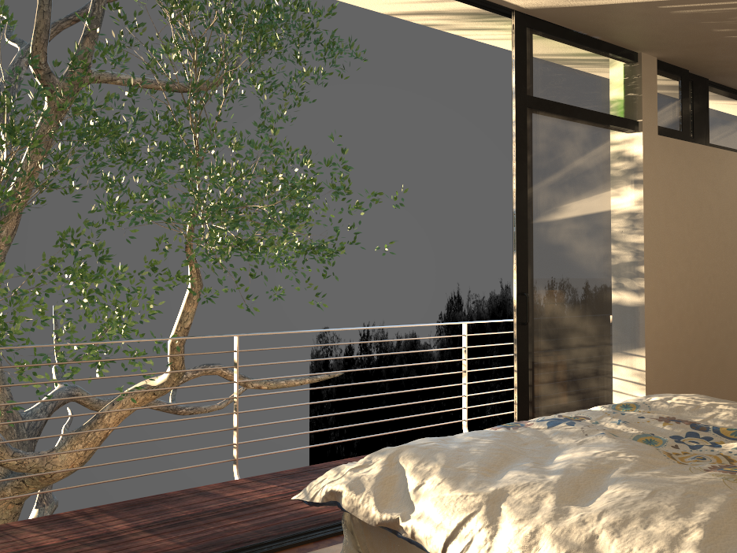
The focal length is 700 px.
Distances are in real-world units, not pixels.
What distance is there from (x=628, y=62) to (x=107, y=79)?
8508 millimetres

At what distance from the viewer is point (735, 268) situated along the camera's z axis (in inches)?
187

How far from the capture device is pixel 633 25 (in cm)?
358

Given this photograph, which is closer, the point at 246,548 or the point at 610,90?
the point at 246,548

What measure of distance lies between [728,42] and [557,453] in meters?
2.91

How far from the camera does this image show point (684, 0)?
306 centimetres

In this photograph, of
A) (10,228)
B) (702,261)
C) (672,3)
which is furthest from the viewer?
(10,228)

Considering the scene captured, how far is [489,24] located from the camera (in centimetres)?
396

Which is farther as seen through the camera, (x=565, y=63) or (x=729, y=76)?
(x=729, y=76)

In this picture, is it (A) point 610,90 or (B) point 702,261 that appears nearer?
(A) point 610,90

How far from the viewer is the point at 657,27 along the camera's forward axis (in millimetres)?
3556

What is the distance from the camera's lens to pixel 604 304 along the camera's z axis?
13.0ft

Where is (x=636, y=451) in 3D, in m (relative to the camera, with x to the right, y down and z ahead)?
(0.71, 0.47, 1.81)

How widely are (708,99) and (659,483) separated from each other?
399 cm

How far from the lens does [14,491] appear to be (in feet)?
32.8

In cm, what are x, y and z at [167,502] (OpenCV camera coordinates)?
(-95, 107, 343)

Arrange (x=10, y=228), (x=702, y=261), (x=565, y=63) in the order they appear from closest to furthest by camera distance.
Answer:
(x=565, y=63)
(x=702, y=261)
(x=10, y=228)

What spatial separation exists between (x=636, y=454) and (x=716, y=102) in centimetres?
393

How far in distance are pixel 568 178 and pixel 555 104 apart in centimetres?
41

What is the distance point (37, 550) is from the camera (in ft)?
9.46

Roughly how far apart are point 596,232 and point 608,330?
58 centimetres

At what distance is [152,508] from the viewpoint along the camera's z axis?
3.36 m

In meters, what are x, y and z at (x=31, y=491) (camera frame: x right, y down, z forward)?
(-4.61, 2.95, 10.09)
